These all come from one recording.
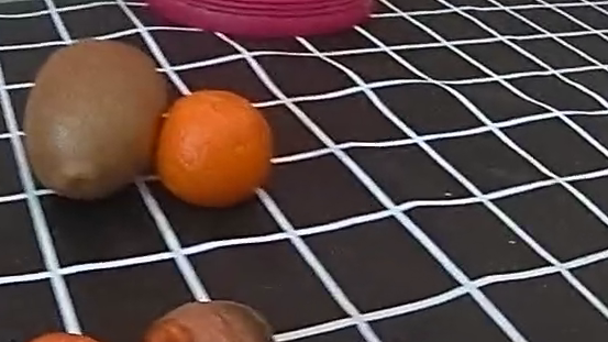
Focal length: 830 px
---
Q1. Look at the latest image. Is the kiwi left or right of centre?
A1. Left.

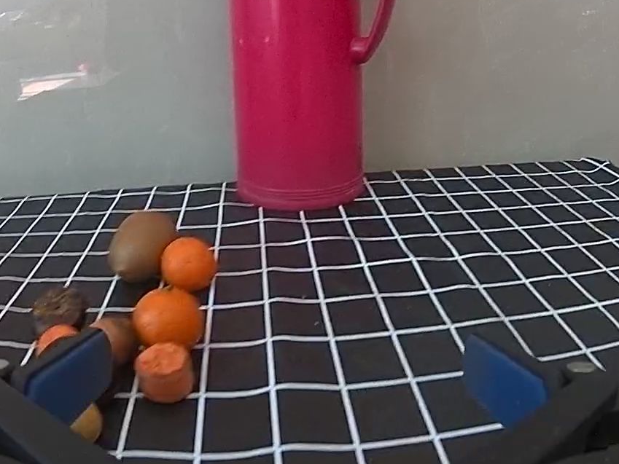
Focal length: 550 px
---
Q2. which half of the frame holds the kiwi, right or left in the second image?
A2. Left.

